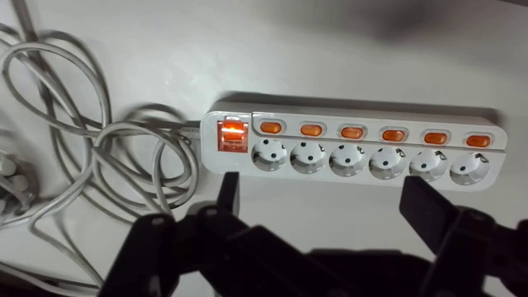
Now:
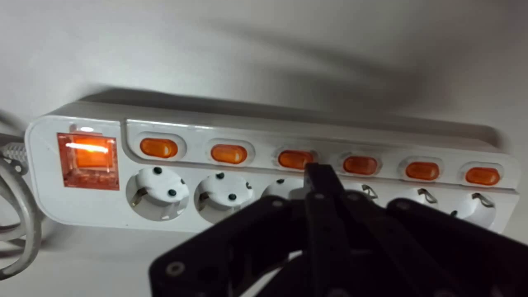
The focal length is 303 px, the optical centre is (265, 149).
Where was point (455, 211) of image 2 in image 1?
[463, 166]
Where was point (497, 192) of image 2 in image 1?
[490, 152]
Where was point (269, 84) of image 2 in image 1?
[334, 86]
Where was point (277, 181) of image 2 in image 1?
[339, 147]
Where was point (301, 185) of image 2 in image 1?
[355, 150]
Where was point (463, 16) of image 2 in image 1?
[465, 35]
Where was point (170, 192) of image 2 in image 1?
[272, 155]
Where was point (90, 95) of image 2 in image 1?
[225, 98]
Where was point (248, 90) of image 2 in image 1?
[320, 90]
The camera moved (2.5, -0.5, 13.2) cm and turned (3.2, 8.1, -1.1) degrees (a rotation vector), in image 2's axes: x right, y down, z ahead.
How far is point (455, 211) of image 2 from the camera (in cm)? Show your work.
Same point in image 1: (463, 166)
Lens distortion: small
With the camera's turn undone = (463, 166) rotated by (-3.2, -8.1, 1.1) degrees = (407, 184)
Parallax in x = 407 − 455 = -48 px
Pixels from centre = 407 − 265 = 142 px
Depth = (focal length × move right − pixels from centre × move ahead) ÷ parallax = (303 × 2.5 − 142 × 13.2) ÷ (-48) = (757.5 − 1874.4) ÷ (-48) = -1116.9 ÷ (-48) = 23.3 cm
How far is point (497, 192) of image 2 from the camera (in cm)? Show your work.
Same point in image 1: (490, 152)
Lens distortion: small
With the camera's turn undone = (490, 152) rotated by (-3.2, -8.1, 1.1) degrees = (430, 172)
Parallax in x = 430 − 497 = -67 px
Pixels from centre = 430 − 265 = 165 px
Depth = (focal length × move right − pixels from centre × move ahead) ÷ parallax = (303 × 2.5 − 165 × 13.2) ÷ (-67) = (757.5 − 2178) ÷ (-67) = -1420.5 ÷ (-67) = 21.2 cm
